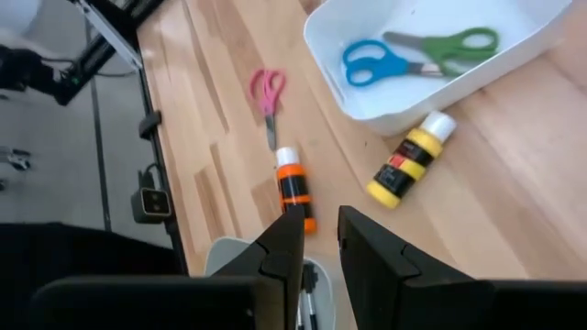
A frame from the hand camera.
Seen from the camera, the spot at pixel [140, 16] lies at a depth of 62.9 cm.
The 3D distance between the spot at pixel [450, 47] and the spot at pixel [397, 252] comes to 29.8 cm.
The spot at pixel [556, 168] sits 24.6 cm from the camera.
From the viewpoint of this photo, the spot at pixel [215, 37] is 50.4 cm away.
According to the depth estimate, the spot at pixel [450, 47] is 29.6 cm from the camera.
